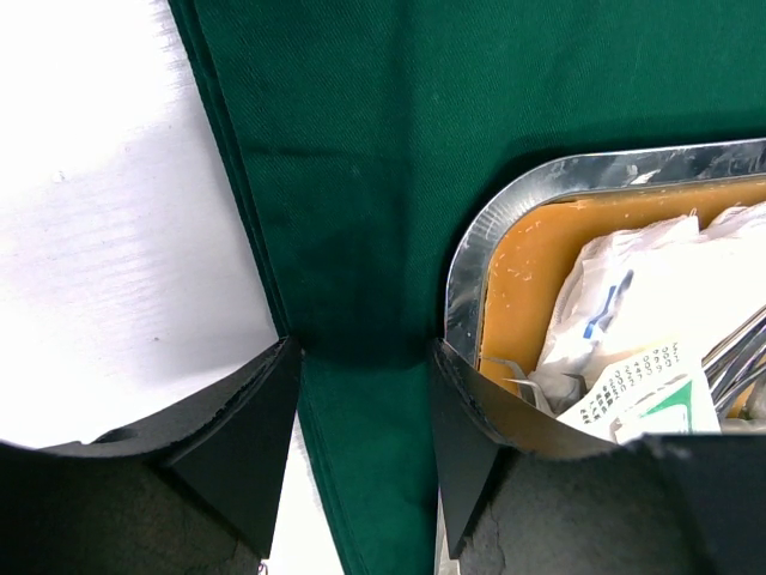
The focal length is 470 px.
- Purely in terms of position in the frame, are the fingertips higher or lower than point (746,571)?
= Higher.
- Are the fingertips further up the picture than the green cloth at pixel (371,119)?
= No.
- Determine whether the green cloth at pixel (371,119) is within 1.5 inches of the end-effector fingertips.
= No.
